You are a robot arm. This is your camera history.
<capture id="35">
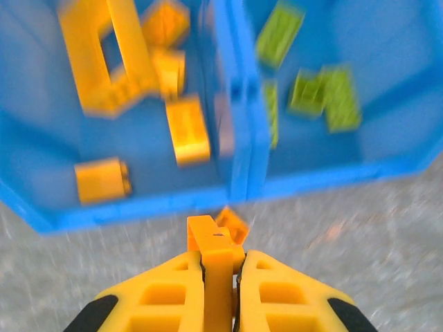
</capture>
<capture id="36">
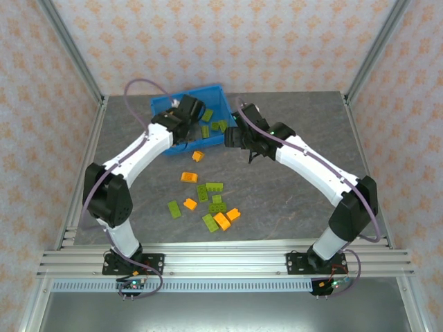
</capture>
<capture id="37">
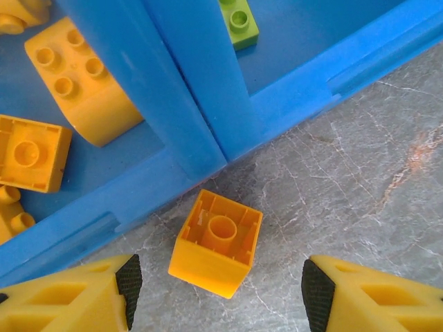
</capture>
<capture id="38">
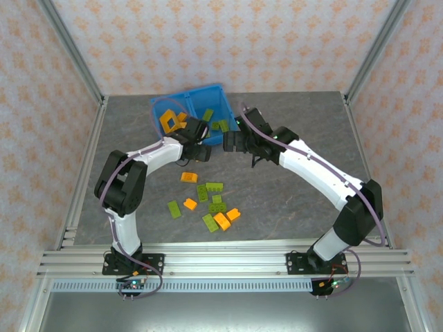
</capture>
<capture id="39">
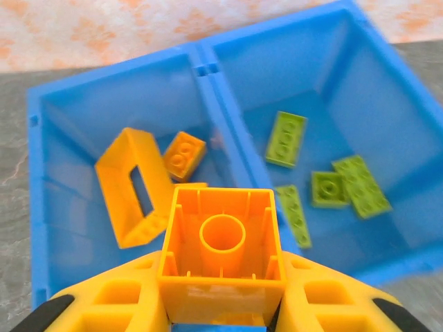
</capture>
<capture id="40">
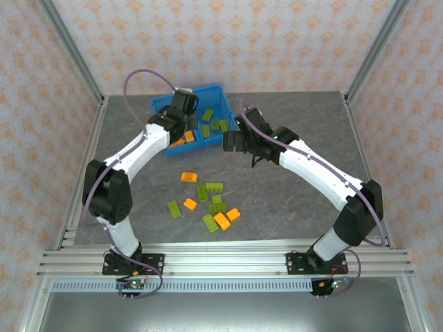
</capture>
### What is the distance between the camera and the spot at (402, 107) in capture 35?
0.23 metres

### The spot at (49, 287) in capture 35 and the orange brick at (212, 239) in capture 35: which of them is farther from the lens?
the spot at (49, 287) in capture 35

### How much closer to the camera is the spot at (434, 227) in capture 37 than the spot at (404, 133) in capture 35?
0.10 metres

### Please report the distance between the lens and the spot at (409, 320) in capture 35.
0.26 metres

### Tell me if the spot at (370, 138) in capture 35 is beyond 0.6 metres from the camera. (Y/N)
N

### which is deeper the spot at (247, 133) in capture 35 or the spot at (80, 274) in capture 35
the spot at (80, 274) in capture 35

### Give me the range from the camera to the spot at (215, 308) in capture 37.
0.14 metres

